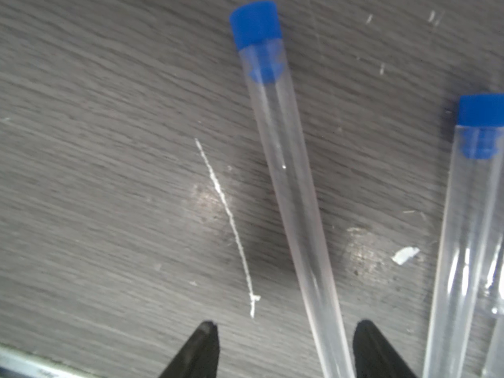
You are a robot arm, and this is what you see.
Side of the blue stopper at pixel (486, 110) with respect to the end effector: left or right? Right
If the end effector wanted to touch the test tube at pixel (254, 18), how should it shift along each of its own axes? 7 millimeters left; 94 millimeters up; 33 millimeters forward
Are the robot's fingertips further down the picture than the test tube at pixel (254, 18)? Yes
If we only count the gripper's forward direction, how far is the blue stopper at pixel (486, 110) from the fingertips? 27 millimeters
